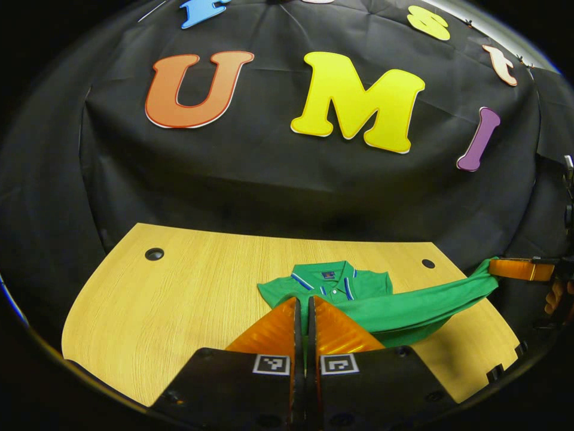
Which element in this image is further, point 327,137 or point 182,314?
point 327,137

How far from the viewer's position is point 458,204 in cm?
47.2

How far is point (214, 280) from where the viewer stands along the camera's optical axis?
0.351 metres

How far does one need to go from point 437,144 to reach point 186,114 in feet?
2.011

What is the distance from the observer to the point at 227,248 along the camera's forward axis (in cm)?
44.7

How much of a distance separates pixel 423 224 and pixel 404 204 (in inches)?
5.78

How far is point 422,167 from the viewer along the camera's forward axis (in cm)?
40.4

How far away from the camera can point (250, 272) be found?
390mm

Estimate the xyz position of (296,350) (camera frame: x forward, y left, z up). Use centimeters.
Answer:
(7.0, -0.3, -7.2)

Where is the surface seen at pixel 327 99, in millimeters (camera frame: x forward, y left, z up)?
(313, -75, 267)

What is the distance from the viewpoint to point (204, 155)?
36.4 cm

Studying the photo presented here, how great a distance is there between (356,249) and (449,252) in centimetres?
47.6

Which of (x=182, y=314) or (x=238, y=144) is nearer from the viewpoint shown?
(x=182, y=314)

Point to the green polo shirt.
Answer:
[356,296]

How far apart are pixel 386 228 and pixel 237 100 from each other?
21.26 inches

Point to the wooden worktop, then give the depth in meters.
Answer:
(176, 299), 0.288 meters

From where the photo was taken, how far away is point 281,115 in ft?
1.099

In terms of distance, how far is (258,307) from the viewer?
0.308 metres

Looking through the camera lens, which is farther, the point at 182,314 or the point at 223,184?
the point at 223,184
